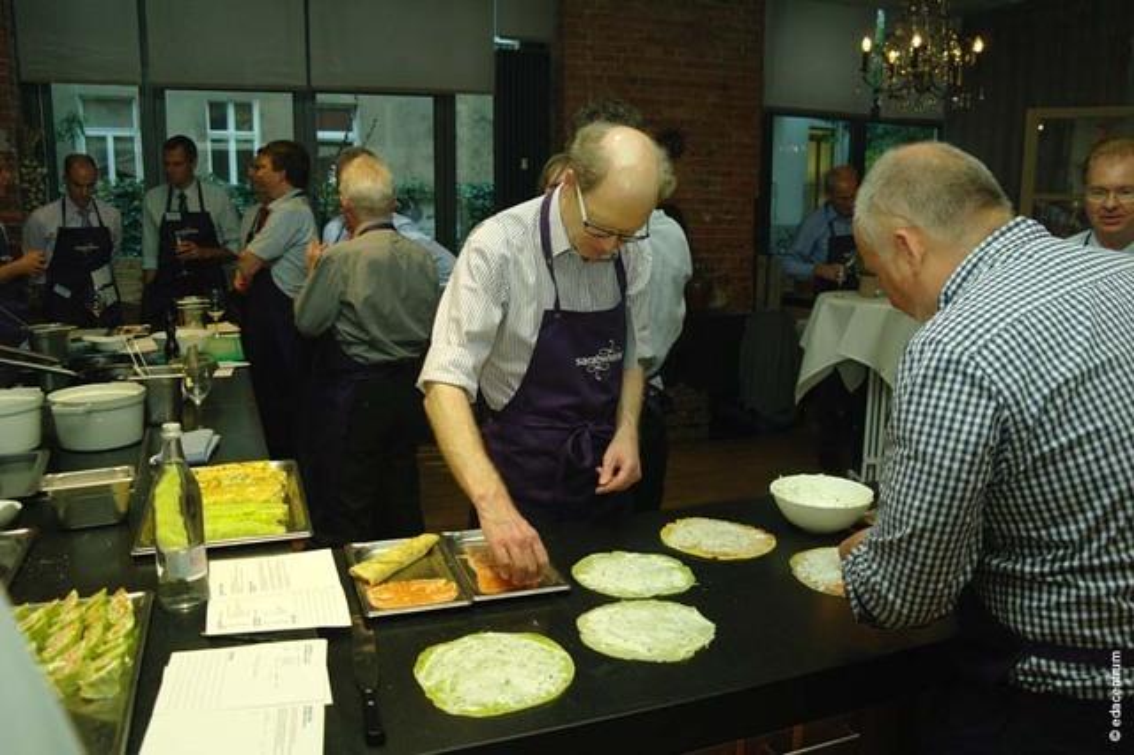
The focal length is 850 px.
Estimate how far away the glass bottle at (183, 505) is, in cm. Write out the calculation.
Opposite edges: (168, 422), (186, 611)
Physical size: about 29.5 cm
Size in the image = sqrt((186 - 168)^2 + (611 - 422)^2) = 190 px
Distance = focal length * physical size / size in the image = 850 * 29.5 / 190 = 132.0 cm
